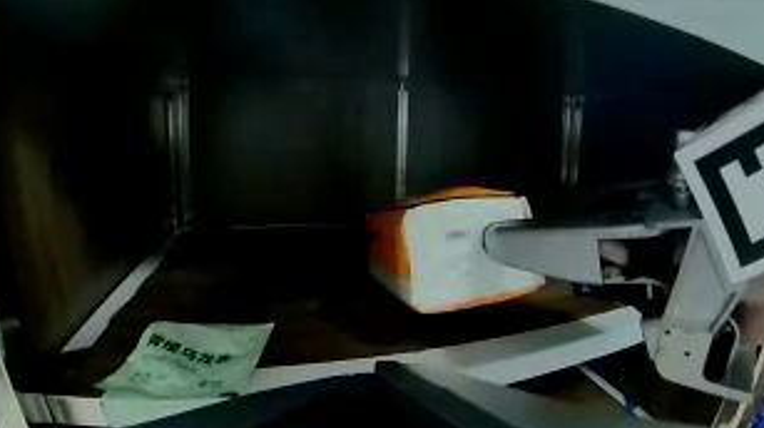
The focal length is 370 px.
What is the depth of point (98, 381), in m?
0.188
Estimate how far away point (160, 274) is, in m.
0.362
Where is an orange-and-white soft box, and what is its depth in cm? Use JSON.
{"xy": [444, 250], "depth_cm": 22.8}
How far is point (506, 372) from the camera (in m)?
0.235
